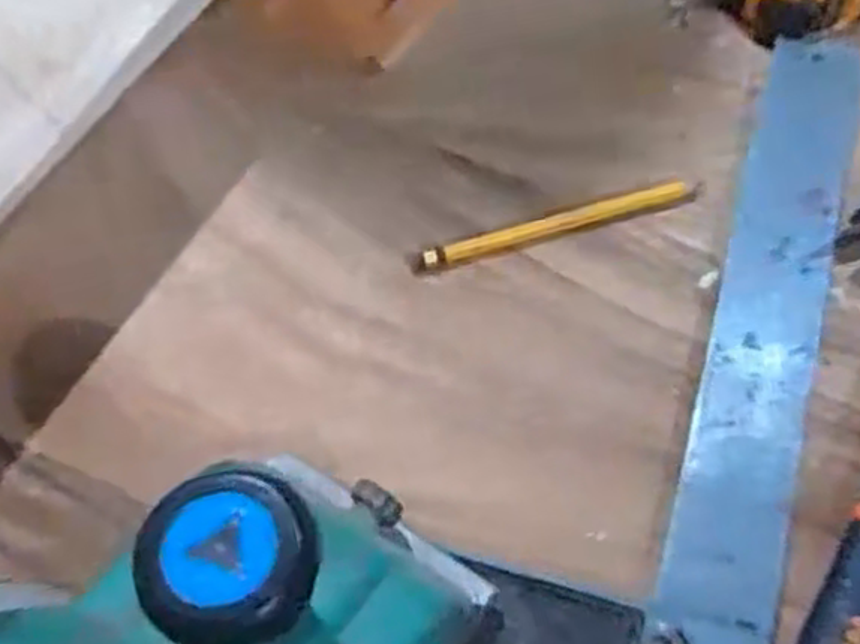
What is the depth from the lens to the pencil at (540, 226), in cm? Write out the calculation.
Opposite edges: (411, 266), (695, 187)
Real size across the line of sight ≈ 13.3 cm
Apparent size = √((695 − 411)² + (266 − 187)²) = 295 px
Focal length ≈ 1010 px
Distance = focal length × real size / apparent size = 1010 × 13.3 / 295 = 45.5 cm
